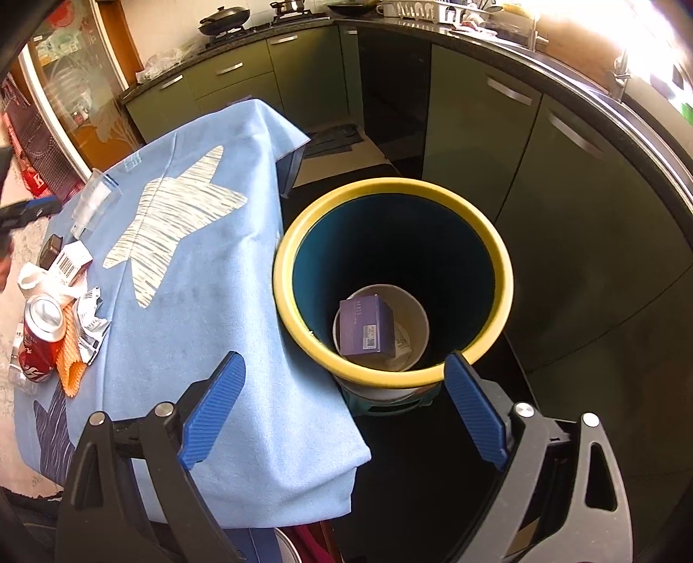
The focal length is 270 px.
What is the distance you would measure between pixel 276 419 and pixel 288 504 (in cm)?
6.4

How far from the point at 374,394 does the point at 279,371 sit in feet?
0.92

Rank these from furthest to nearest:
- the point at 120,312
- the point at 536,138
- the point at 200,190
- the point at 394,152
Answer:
the point at 394,152
the point at 536,138
the point at 200,190
the point at 120,312

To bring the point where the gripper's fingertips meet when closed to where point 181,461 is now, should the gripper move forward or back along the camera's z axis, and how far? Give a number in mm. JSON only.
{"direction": "back", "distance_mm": 80}

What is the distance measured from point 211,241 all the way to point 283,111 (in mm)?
1509

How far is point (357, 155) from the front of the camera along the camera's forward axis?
4.583ft

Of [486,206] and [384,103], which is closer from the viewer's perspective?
[486,206]

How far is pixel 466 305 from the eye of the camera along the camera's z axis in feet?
0.94

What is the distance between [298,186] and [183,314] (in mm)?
1245

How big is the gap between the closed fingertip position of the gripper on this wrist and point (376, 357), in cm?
21.9

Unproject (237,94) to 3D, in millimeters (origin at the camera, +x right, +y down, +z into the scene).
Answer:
(-603, -1067, 1133)

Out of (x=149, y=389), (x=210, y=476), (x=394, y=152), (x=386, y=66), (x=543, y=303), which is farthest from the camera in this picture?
(x=394, y=152)

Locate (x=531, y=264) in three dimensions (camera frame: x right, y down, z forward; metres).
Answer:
(0.468, -0.048, 0.544)

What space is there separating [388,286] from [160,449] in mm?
361

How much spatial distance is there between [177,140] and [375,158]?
1.21 m

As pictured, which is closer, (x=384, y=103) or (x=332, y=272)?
(x=332, y=272)

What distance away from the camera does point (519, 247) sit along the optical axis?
574 millimetres

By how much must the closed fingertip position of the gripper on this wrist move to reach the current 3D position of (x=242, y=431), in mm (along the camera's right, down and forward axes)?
(-66, 58, 13)

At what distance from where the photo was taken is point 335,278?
1.204ft

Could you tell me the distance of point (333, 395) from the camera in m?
0.21

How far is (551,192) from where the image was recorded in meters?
0.40

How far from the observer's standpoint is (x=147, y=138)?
43.27 inches

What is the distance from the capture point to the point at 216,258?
0.689 ft

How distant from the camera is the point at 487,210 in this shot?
2.156ft

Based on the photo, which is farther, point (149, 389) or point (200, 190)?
point (200, 190)

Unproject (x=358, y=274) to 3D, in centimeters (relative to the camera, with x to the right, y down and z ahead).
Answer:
(2.2, -1.3, 38.8)

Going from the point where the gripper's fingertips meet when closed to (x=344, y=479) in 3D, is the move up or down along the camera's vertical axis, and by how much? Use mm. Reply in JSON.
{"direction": "down", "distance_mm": 123}
